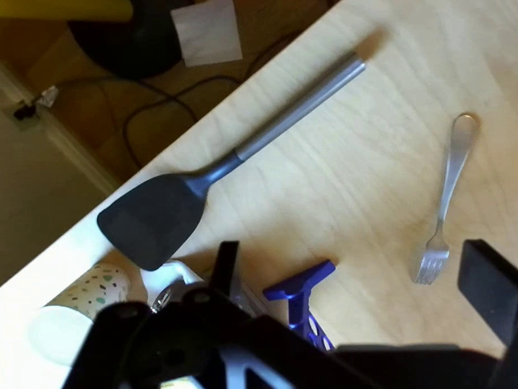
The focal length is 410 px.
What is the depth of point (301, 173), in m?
0.470
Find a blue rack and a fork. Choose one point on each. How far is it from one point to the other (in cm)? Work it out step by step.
Blue rack: pixel (301, 288), depth ≈ 50.0 cm
Fork: pixel (455, 163), depth ≈ 44.7 cm
Difference across the image ≈ 22.1 cm
Depth difference = 50.0 - 44.7 = 5.3 cm
Distance = √(difference across the image² + depth difference²) = √(22.1² + 5.3²) = 22.7 cm
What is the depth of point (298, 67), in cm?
42.4
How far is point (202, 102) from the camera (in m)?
1.171
